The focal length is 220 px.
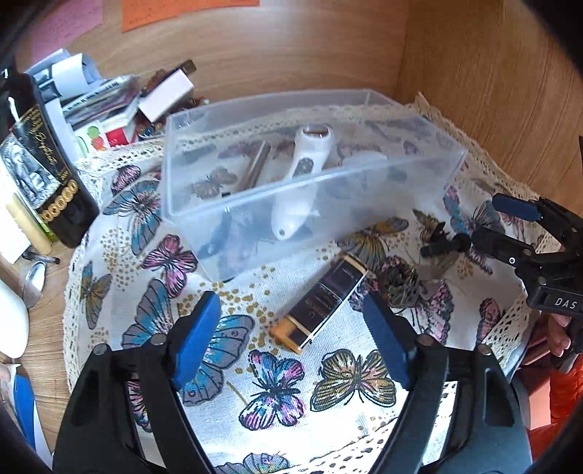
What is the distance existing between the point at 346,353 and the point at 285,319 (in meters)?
0.045

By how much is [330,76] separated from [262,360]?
0.445 m

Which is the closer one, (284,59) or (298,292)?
(298,292)

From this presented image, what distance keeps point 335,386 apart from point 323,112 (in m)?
0.291

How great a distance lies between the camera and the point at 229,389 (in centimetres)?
10.7

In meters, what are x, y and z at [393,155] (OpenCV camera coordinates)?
(0.136, -0.107, 0.264)

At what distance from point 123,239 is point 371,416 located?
0.243 m

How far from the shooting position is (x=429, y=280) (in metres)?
0.154

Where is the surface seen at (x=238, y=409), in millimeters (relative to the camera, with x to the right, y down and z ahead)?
(-31, 101, 99)

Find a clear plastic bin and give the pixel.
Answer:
(364,175)

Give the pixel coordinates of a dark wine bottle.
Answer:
(40, 164)

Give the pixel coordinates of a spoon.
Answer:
(35, 279)

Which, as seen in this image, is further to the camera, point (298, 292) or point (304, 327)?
point (298, 292)

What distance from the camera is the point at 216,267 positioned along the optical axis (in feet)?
0.449

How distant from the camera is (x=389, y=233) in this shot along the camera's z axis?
183 millimetres

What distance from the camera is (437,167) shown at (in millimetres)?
159

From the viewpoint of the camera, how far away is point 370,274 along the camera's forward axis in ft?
0.530

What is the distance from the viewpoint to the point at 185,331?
7.3cm

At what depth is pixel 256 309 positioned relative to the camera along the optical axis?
142 millimetres

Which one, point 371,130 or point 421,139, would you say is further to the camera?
point 371,130
